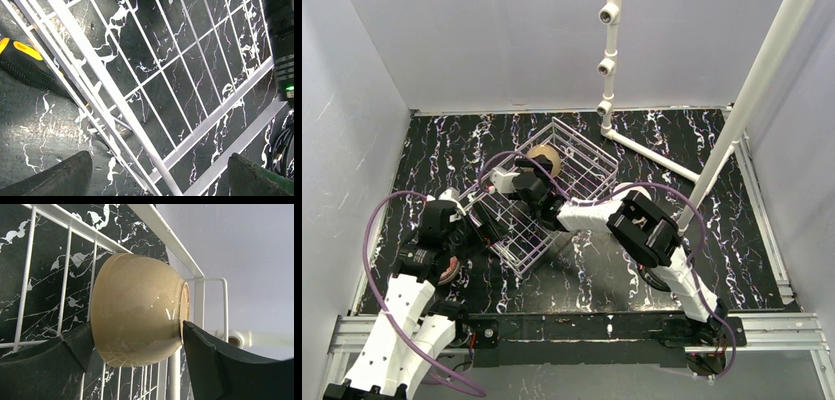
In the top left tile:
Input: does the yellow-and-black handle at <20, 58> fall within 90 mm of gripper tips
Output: nope
